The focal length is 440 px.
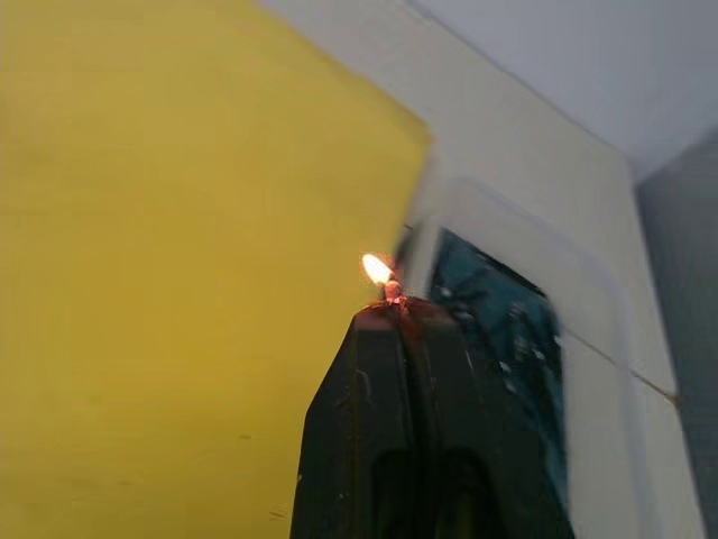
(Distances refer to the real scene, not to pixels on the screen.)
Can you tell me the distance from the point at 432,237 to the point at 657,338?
0.981 feet

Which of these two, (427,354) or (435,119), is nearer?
(427,354)

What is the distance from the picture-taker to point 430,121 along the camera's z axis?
406mm

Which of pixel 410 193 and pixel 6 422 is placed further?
pixel 410 193

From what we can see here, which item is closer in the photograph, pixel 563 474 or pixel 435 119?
pixel 563 474

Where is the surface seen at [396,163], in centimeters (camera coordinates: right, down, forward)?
(2.9, -7.8, 33.4)

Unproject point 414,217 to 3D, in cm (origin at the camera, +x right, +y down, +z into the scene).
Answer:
(4.0, -3.5, 31.5)

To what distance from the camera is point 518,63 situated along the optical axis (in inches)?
22.17

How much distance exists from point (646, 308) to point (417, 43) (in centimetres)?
37.5

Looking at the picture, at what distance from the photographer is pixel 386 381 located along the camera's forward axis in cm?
6.5

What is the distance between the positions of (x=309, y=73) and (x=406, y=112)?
0.093 m

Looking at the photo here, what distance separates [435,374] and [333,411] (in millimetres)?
16

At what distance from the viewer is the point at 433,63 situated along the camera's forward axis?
48.4cm

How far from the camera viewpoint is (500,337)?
11.16 inches

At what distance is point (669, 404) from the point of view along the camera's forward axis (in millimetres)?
360

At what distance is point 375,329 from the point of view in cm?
7.5

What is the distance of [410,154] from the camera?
34.8cm
